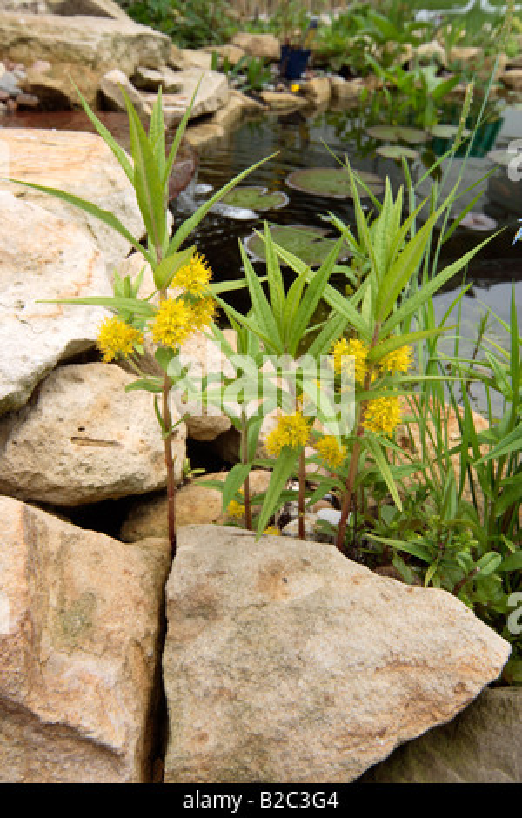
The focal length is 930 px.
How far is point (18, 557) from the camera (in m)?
0.546
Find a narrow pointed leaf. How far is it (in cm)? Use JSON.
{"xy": [91, 211], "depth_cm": 54.2}
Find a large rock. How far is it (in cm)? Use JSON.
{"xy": [307, 662], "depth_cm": 54.7}
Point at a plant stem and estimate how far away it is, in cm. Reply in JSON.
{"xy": [169, 465], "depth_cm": 62.5}
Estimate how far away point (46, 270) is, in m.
0.760
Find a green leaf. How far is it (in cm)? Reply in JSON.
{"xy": [147, 181], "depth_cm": 52.3}
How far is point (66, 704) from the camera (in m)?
0.524
